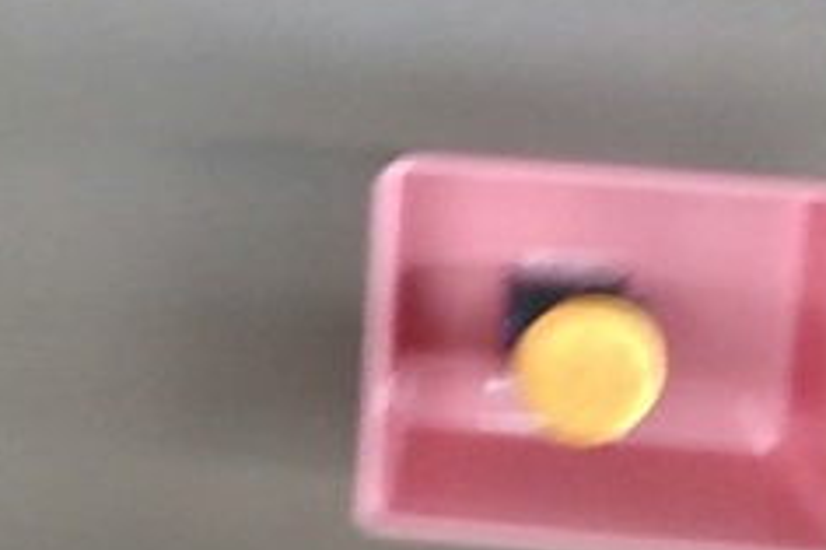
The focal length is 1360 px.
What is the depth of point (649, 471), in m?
0.428
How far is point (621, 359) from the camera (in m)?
0.361
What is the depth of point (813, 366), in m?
0.428
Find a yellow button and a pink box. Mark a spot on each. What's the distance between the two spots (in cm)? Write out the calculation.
Yellow button: at (589, 362), depth ≈ 36.4 cm
Pink box: at (768, 278), depth ≈ 44.1 cm
Offset in the image plane ≈ 7.5 cm
Depth offset = 44.1 - 36.4 = 7.7 cm
Straight-line distance = √(offset in the image plane² + depth offset²) = √(7.5² + 7.7²) = 10.7 cm
